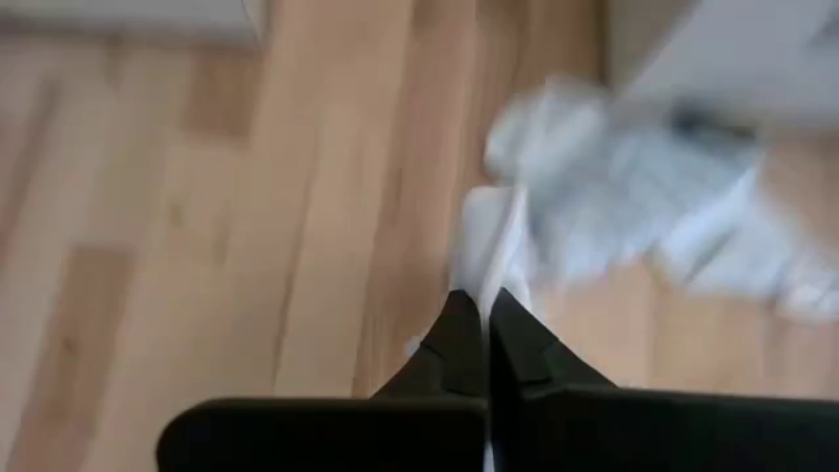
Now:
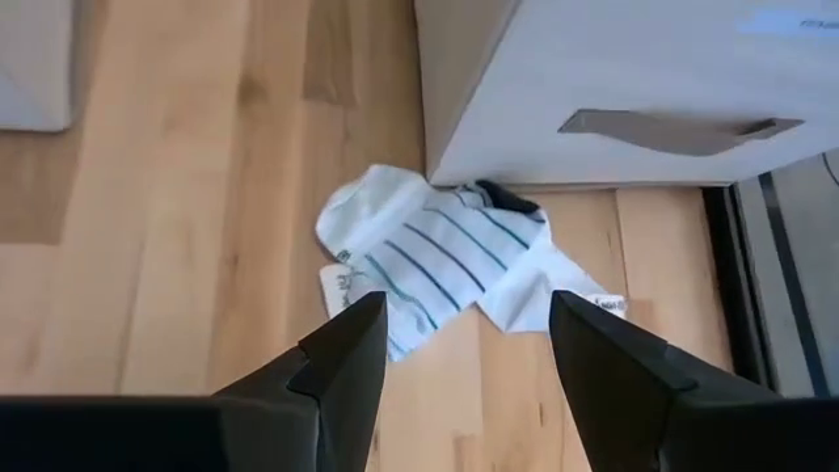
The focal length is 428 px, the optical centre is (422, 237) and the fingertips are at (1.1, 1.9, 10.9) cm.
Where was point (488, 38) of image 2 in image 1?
out of view
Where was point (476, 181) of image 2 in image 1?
[675, 105]
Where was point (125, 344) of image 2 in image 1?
[294, 260]
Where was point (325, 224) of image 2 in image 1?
[497, 139]
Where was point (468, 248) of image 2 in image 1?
[651, 186]
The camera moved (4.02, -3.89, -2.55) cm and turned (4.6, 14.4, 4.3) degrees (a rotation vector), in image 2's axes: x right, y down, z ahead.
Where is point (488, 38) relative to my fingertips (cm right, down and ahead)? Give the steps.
In image 1: out of view, so can't triangulate
Depth by eye ≈ 17.3 cm
Right of the camera = (x - centre x) × depth / focal length = (488 - 422) × 17.3 / 428 = 2.7 cm
Down from the camera = (y - centre y) × depth / focal length = (38 - 237) × 17.3 / 428 = -8.0 cm
From the fingertips = (right, down, depth) - fingertips = (2.7, -8.0, 17.3) - (1.1, 1.9, 10.9) = (1.6, -9.9, 6.4) cm
Would closing now pinch that exact spot? no
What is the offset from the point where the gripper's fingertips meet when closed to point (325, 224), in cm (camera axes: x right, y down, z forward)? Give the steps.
In image 1: (497, 139)
Lens distortion: small
With the camera's turn undone = (497, 139) rotated by (-4.6, -14.4, -4.3) degrees = (382, 174)
Disparity in x = 382 - 325 = 57 px
Pixels from centre = 382 - 422 = -40 px
Depth = (focal length × move right - pixels from centre × move ahead) / disparity = (428 × 4.02 - (-40) × (-2.55)) / 57 = (1720.56 - 102) / 57 = 1618.56 / 57 = 28.4 cm
Right of the camera = (x - centre x) × depth / focal length = (325 - 422) × 28.4 / 428 = -6.4 cm
Down from the camera = (y - centre y) × depth / focal length = (224 - 237) × 28.4 / 428 = -0.9 cm
From the fingertips = (right, down, depth) - fingertips = (-6.4, -0.9, 28.4) - (1.1, 1.9, 10.9) = (-7.5, -2.8, 17.5) cm
Would closing now pinch that exact spot? no
